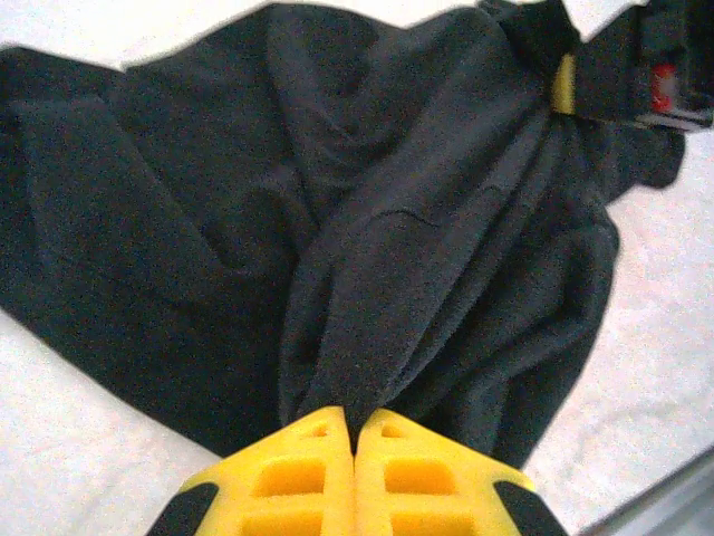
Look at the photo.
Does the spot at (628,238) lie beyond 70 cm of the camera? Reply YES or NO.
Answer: NO.
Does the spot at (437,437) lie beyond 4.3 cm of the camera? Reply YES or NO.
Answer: YES.
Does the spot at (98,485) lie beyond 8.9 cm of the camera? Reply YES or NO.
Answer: YES.
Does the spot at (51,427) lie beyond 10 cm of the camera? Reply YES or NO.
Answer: YES.
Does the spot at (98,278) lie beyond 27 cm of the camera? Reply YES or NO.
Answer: NO.
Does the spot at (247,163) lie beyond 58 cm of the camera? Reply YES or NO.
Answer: NO.
